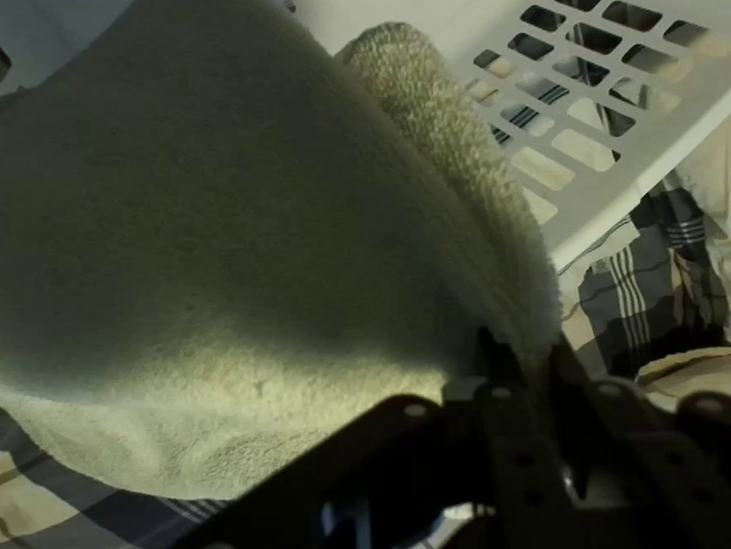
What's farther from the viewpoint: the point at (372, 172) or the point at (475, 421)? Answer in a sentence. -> Of the point at (372, 172) and the point at (475, 421), the one sitting further away is the point at (372, 172).
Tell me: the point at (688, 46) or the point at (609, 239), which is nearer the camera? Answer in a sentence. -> Comparing how far the point at (688, 46) and the point at (609, 239) are from the camera, the nearer is the point at (688, 46).
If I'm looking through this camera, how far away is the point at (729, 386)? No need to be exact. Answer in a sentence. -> The distance from the camera to the point at (729, 386) is 34 inches.
